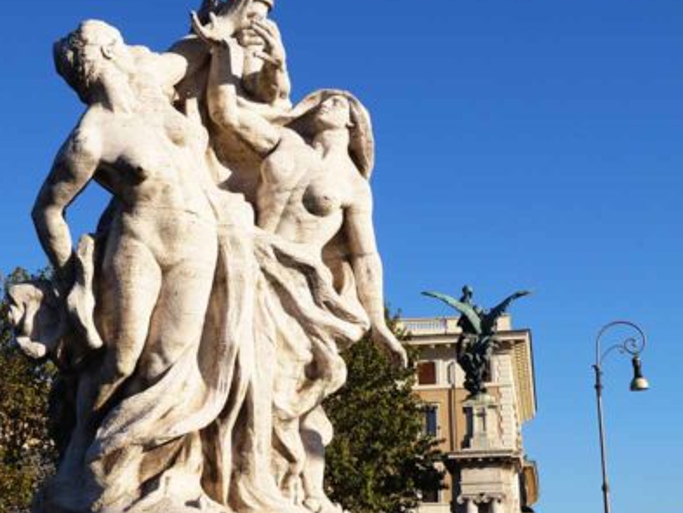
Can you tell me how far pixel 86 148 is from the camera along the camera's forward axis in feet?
19.4

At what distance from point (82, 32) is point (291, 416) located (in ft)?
8.12

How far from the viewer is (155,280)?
5907 mm

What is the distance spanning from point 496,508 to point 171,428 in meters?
22.2

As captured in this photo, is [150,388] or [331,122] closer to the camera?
[150,388]

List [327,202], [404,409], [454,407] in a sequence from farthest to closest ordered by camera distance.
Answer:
[454,407] > [404,409] > [327,202]

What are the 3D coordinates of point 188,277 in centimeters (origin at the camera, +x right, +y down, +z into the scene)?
(-80, 11, 592)

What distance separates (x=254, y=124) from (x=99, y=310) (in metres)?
1.69

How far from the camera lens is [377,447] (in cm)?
2554

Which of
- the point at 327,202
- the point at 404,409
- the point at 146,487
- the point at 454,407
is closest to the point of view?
the point at 146,487

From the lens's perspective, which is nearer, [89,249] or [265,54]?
[89,249]

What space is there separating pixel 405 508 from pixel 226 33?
77.6ft

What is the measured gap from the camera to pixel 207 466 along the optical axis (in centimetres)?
596

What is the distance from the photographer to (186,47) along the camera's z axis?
23.0 feet

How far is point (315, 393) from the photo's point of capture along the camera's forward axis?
21.8 ft

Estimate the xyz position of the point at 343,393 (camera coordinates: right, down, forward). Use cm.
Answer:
(4, 306, 2505)

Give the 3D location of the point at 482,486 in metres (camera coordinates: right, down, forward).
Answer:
(3.33, 5.43, 26.48)

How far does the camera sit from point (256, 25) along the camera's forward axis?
7163 mm

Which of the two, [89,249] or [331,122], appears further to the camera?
[331,122]

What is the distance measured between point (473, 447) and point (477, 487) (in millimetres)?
974

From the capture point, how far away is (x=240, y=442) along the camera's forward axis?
238 inches

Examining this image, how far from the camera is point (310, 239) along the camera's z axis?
6.84 meters

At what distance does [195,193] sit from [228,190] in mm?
848
